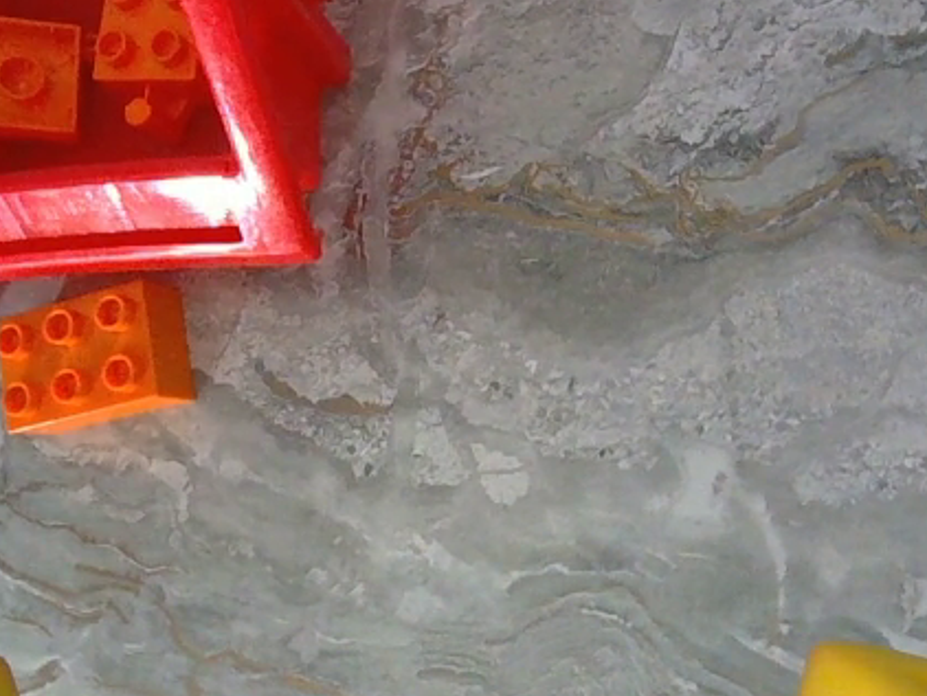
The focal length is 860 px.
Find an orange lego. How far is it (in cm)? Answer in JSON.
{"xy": [102, 356], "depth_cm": 22.4}
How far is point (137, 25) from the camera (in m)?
0.226
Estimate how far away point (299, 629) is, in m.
0.221
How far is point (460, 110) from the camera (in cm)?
22.1
